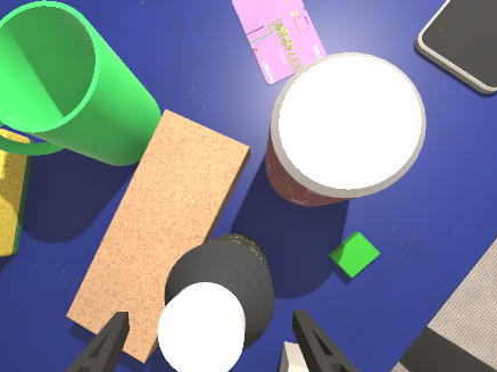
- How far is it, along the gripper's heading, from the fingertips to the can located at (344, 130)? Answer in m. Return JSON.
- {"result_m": 0.052}
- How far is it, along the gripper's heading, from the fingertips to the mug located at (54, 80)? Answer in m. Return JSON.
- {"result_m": 0.151}
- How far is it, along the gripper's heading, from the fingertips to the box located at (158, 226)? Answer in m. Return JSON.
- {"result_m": 0.126}
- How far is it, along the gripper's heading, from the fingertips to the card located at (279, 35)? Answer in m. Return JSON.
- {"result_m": 0.193}
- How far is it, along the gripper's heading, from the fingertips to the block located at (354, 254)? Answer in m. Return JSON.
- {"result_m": 0.119}
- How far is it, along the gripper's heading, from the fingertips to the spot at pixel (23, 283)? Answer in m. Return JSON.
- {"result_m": 0.162}
